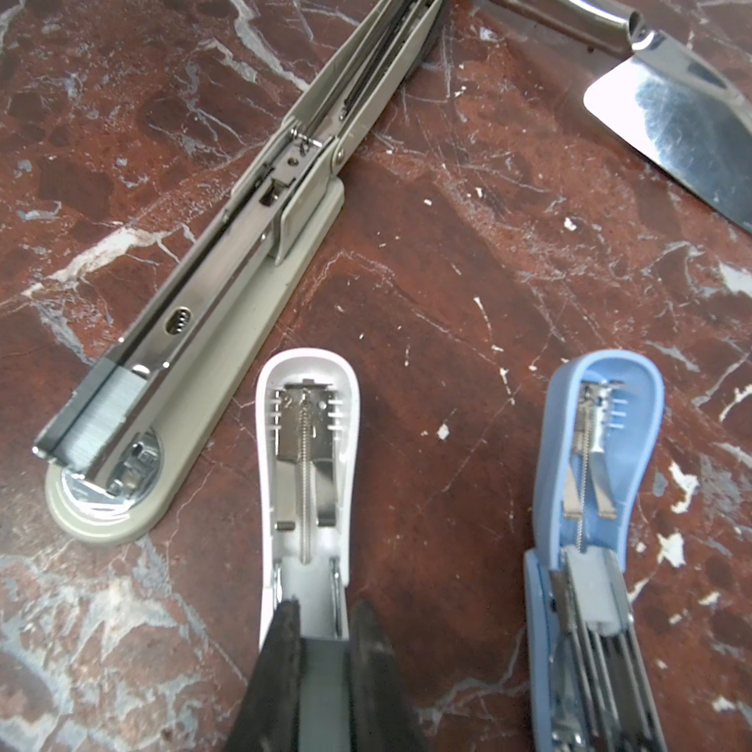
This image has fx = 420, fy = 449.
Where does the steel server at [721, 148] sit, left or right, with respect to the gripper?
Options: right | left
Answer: right
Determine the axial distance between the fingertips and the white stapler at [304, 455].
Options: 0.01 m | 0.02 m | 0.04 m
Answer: 0.04 m
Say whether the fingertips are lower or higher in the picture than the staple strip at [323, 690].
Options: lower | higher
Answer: higher
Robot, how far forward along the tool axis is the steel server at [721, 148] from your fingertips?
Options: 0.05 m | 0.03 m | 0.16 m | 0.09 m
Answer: 0.16 m
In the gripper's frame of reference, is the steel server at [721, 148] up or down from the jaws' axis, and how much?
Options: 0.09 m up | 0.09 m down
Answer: 0.09 m up
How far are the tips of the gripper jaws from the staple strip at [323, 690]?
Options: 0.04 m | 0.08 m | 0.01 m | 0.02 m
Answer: 0.02 m
